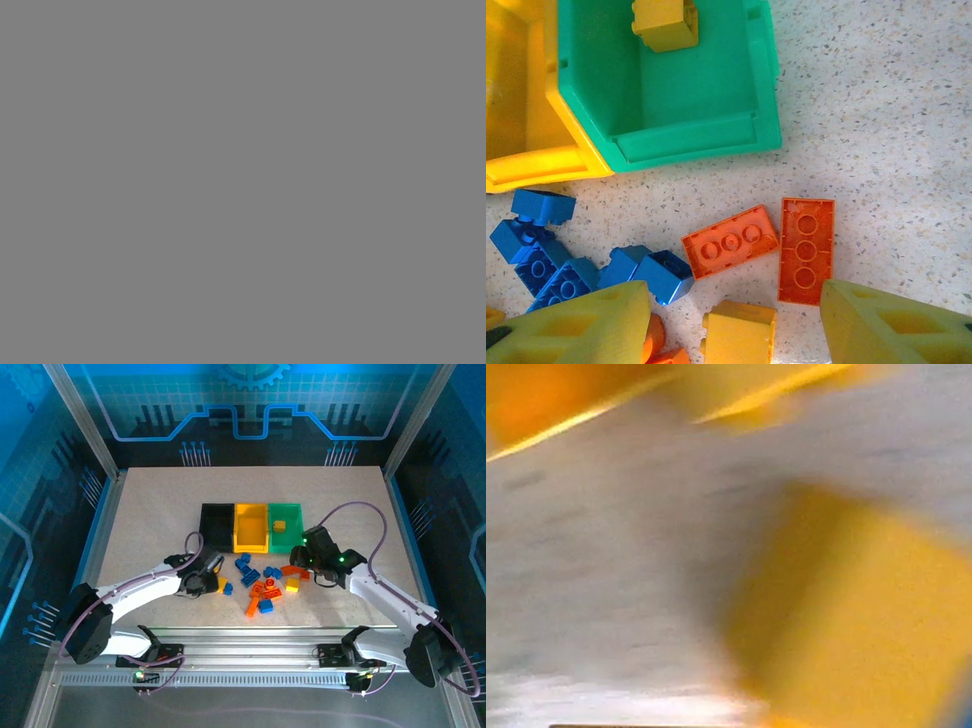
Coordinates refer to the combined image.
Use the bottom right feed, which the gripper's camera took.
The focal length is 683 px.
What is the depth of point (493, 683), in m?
0.132
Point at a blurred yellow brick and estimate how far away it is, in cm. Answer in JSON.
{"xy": [874, 623], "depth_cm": 10.8}
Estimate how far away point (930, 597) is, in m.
0.109
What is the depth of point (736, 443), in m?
0.128
